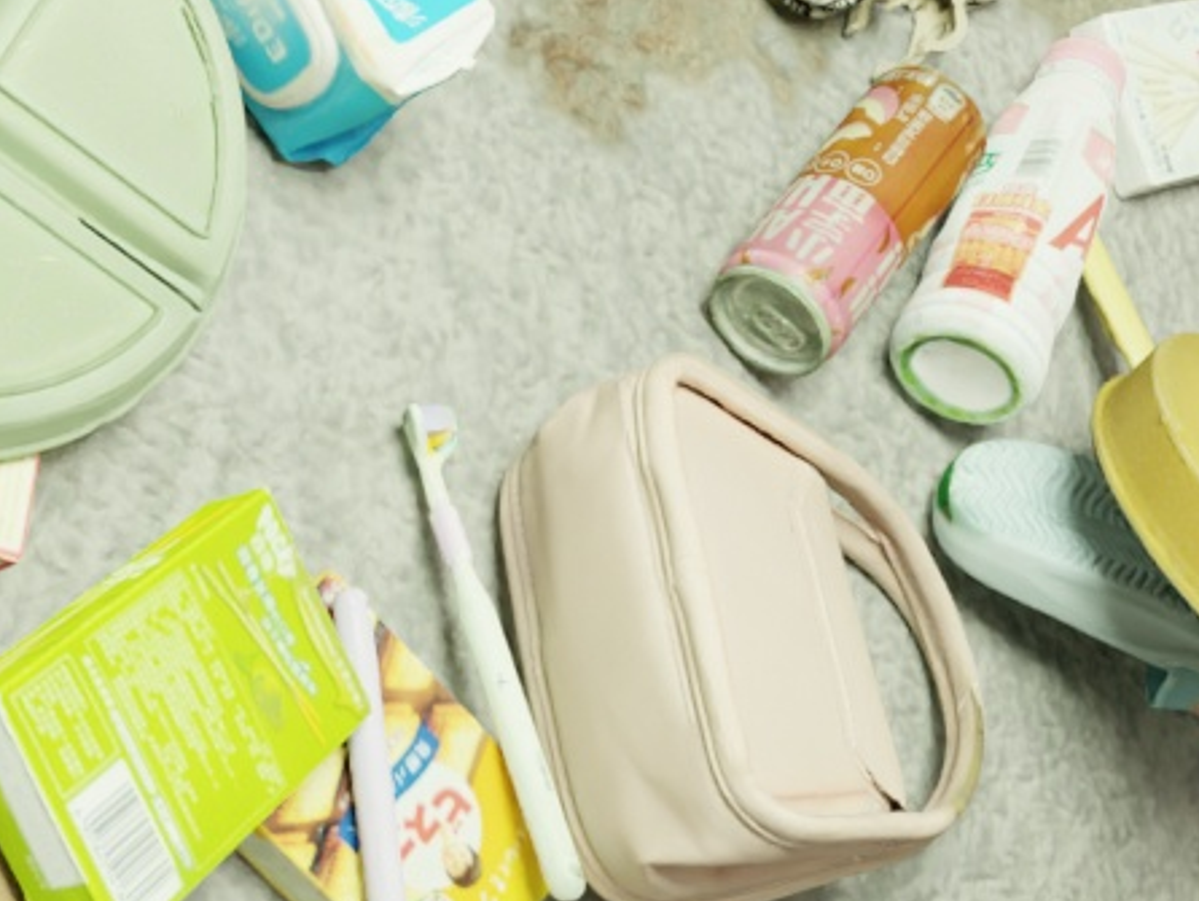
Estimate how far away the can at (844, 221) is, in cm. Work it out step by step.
Endpoints: (953, 82), (738, 360)
Actual size ≈ 14.6 cm
Apparent size = sqrt((953 - 738)^2 + (360 - 82)^2) = 351 px
Focal length ≈ 2470 px
Depth = focal length * actual size / apparent size = 2470 * 14.6 / 351 = 102.7 cm
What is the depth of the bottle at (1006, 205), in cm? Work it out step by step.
Endpoints: (1108, 46), (933, 416)
Actual size ≈ 18.1 cm
Apparent size = sqrt((1108 - 933)^2 + (416 - 46)^2) = 409 px
Depth = focal length * actual size / apparent size = 2470 * 18.1 / 409 = 109.3 cm
